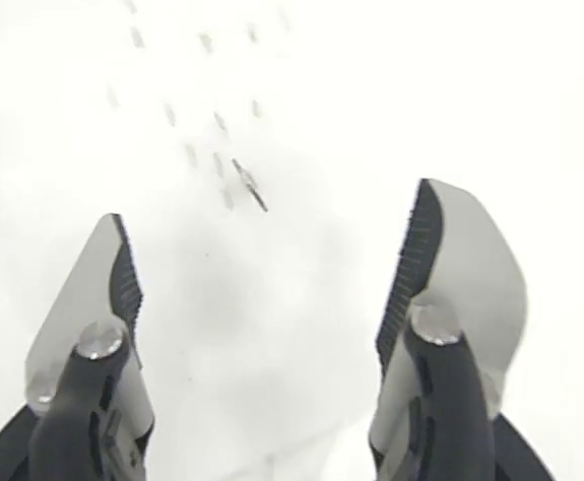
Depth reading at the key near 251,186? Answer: 17.7cm.
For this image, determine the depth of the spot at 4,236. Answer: 16.5cm.
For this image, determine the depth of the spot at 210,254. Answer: 17.5cm.
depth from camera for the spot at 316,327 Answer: 18.1cm.
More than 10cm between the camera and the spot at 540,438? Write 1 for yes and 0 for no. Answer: 1
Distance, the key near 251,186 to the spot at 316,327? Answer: 5.7cm.
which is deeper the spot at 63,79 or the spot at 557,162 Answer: The spot at 557,162.
